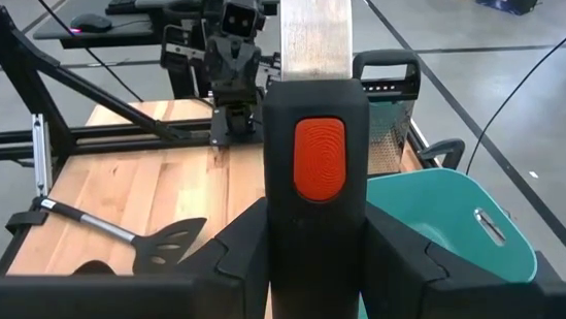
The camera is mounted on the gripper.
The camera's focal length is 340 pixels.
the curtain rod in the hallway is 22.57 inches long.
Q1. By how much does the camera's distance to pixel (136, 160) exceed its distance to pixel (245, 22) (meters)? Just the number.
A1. 0.231

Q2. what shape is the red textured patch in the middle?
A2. it's a rectangle with rounded corners.

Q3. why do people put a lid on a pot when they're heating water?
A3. a lid keeps the heat in so the water boils faster.

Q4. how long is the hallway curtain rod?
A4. the hallway curtain rod is 22.57 inches long.

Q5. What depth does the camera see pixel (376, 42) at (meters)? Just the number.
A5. 3.077

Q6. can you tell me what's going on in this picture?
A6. a robot gripper is holding something with a black handle over a wooden work surface, with a slotted kitchen turner, a grater and a teal bin around it.

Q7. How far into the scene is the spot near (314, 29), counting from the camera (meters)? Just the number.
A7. 0.087

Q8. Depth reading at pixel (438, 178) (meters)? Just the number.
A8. 0.498

